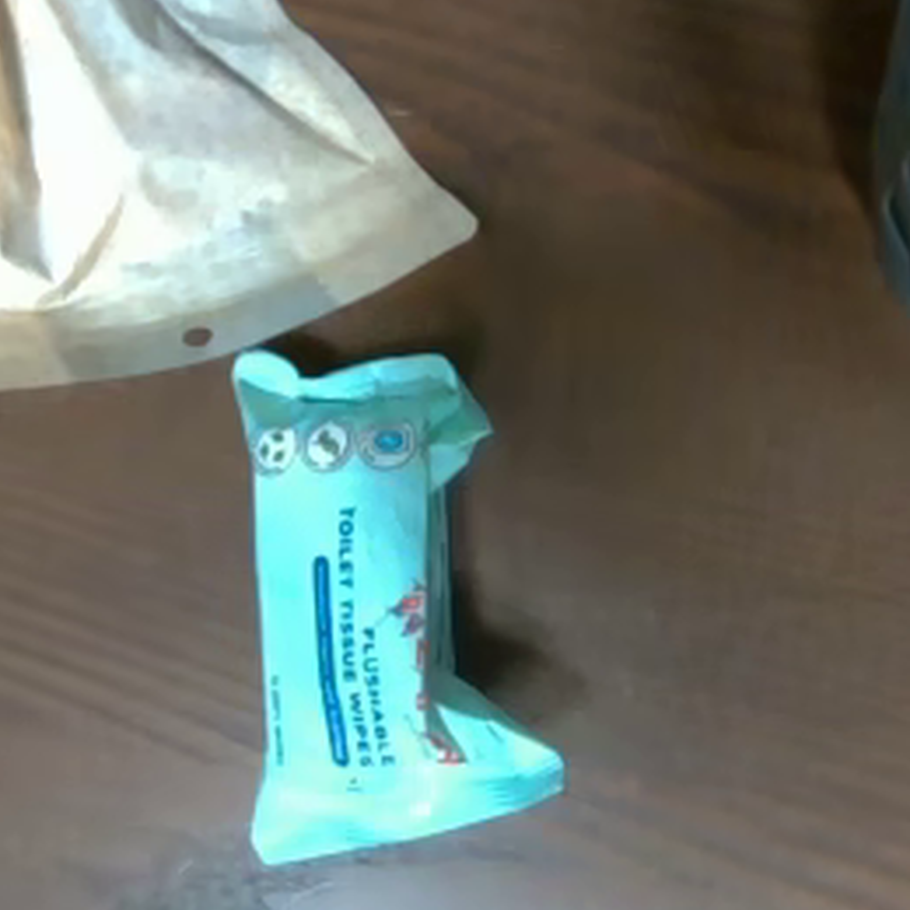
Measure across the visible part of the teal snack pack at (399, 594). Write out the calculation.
True size ≈ 11.6 cm
Edges: (390, 363), (409, 839)
Apparent size = √((409 − 390)² + (839 − 363)²) = 476 px
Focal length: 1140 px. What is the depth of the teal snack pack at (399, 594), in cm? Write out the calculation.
Depth = focal length × true size / apparent size = 1140 × 11.6 / 476 = 27.8 cm
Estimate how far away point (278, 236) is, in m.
0.31
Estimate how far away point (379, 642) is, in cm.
26.1
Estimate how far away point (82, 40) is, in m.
0.29
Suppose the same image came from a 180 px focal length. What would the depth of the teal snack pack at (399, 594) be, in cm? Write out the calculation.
Depth = focal length × true size / apparent size = 180 × 11.6 / 476 = 4.4 cm
